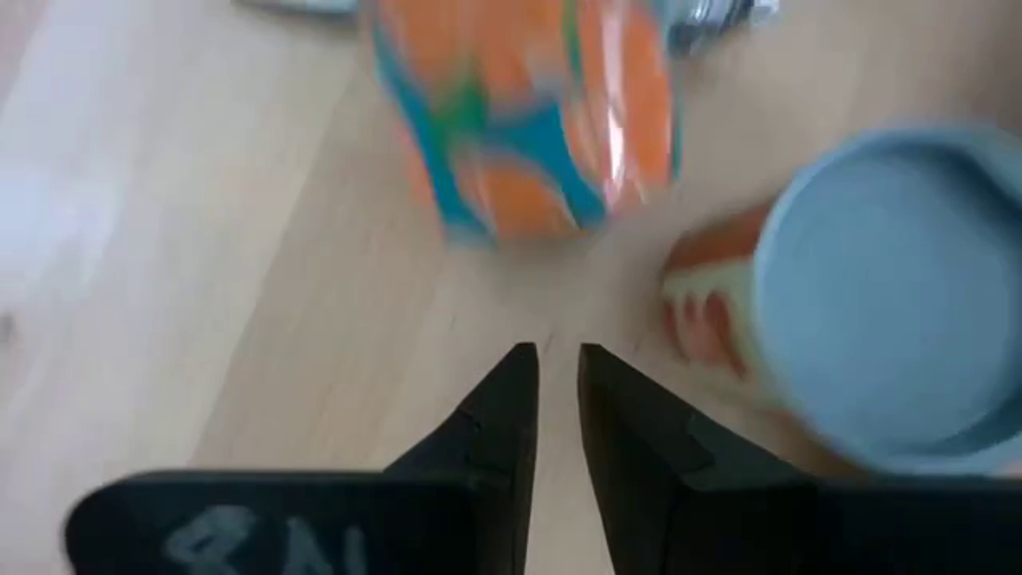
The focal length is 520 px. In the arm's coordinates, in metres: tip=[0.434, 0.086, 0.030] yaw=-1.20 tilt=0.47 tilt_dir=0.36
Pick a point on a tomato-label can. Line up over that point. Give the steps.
Tomato-label can: pixel (887, 304)
Spot straight below the gripper: (544, 368)
Error right in the image ≈ 0.067 m
Error up in the image ≈ 0.015 m
Image right, in the arm's axes = (cos(yaw), sin(yaw)) = (cos(-1.20), sin(-1.20)) = (0.362, -0.932)
Image up, in the arm's axes = (-sin(yaw), cos(yaw)) = (0.932, 0.362)
Move = error right × image right + error up × image up = 0.067 × (0.362, -0.932) + 0.015 × (0.932, 0.362) = (0.038, -0.057) m
Target = tip + move = (0.434, 0.086) + (0.038, -0.057) = (0.472, 0.029) m
Length of the move = √(0.038² + (-0.057)²) = 0.069 m
Already lined up (within 0.02 m)? 0.069 ≥ 0.02, so no
